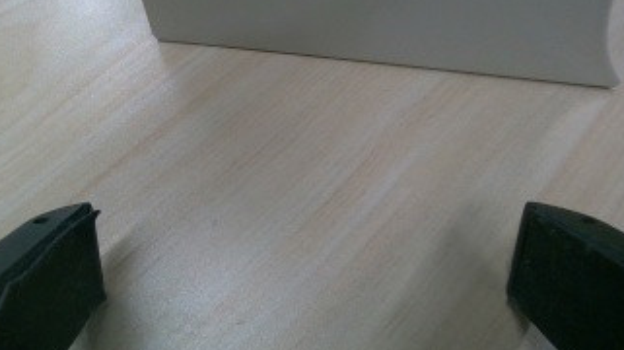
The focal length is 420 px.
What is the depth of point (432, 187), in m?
0.111
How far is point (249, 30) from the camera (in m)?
0.127
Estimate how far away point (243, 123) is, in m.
0.121
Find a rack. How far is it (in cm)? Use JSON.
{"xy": [380, 16], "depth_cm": 11.7}
